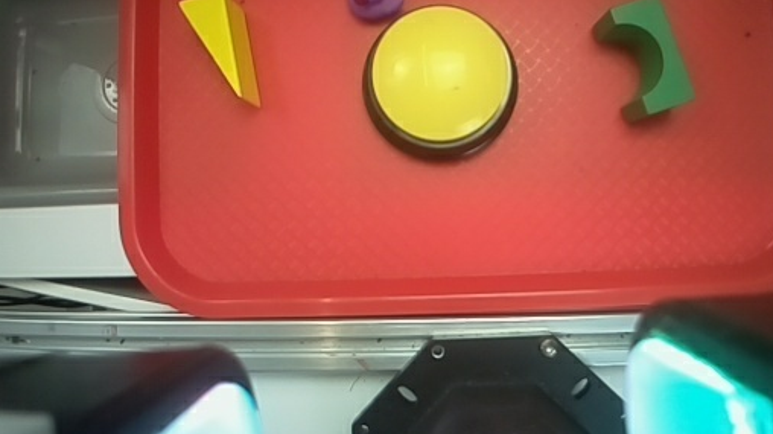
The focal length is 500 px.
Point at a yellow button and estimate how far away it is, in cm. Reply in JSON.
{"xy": [442, 76], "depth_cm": 26.3}
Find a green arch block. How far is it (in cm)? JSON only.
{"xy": [647, 58], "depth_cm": 28.2}
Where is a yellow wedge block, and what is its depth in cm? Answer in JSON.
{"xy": [225, 44], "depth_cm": 26.1}
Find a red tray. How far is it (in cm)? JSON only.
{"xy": [448, 239], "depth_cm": 28.8}
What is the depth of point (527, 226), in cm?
28.9
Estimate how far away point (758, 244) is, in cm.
29.2
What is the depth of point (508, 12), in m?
0.294
